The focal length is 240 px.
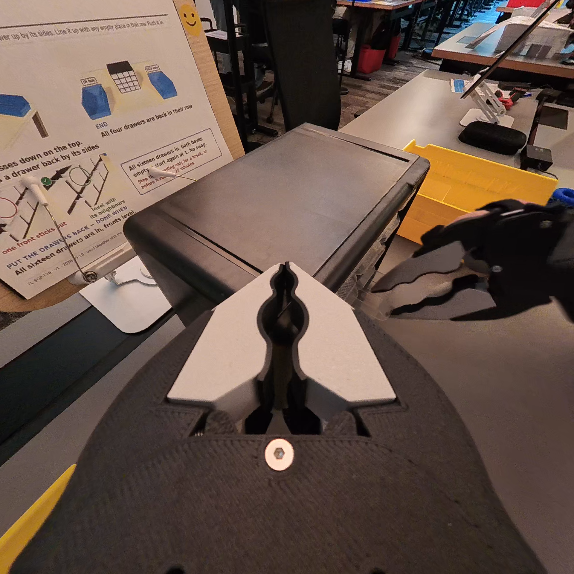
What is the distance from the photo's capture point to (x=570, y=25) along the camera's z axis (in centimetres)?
138.3

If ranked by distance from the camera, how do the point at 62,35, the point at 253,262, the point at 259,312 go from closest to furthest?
the point at 259,312, the point at 253,262, the point at 62,35

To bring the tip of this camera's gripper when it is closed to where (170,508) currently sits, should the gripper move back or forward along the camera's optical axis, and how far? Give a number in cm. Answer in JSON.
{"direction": "back", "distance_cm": 10.9}

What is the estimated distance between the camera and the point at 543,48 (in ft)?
4.101

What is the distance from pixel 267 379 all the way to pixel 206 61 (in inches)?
15.19

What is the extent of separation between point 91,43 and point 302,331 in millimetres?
320

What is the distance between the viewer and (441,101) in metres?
1.093

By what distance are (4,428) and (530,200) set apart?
3.001 feet

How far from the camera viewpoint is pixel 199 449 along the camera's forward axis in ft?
0.167

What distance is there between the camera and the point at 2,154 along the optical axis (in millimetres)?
193

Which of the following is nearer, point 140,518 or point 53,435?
point 140,518

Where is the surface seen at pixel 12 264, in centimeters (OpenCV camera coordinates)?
(-23.8, -2.0, 20.9)

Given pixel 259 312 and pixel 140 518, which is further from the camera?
pixel 259 312

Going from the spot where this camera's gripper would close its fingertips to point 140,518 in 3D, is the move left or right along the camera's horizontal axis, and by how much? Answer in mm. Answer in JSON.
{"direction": "left", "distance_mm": 25}

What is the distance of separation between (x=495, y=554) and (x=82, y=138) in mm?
345

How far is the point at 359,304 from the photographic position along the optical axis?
327 mm

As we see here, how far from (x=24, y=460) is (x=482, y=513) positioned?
16.44 inches

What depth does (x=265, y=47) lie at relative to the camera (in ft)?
7.476

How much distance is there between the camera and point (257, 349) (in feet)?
0.260

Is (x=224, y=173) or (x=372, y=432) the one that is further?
(x=224, y=173)

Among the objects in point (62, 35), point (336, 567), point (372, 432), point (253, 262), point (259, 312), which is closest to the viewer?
point (336, 567)

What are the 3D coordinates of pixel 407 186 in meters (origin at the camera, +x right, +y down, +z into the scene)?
(0.113, -0.094, 0.225)

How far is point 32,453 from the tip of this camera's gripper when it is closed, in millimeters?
365

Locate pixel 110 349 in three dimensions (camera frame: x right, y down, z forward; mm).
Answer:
(-250, 89, 341)

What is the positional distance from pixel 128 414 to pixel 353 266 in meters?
0.152

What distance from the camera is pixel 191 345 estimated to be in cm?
8.1

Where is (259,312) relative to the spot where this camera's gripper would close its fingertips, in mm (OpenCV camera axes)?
(-10, 24, -57)
